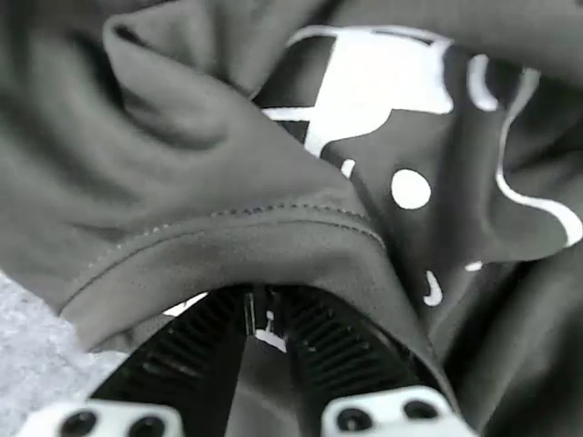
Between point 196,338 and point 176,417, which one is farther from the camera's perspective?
point 196,338

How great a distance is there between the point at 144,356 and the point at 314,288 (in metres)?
0.047

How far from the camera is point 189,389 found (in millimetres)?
84

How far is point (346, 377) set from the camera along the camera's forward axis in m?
0.084

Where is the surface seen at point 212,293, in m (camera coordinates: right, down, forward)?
(-0.018, 0.022, 0.113)

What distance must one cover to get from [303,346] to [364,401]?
0.071 feet

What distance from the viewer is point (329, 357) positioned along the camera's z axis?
90 mm

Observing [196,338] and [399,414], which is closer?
[399,414]

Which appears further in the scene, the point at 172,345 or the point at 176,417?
the point at 172,345

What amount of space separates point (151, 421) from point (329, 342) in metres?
0.040

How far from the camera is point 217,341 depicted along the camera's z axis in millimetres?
96

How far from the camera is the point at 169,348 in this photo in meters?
0.092

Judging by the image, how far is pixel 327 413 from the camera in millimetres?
73

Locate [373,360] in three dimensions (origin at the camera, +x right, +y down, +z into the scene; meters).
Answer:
(0.020, 0.031, 0.088)

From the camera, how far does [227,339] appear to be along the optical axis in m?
0.099

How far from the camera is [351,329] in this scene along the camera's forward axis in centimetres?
9.7

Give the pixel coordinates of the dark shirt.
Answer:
(229, 172)
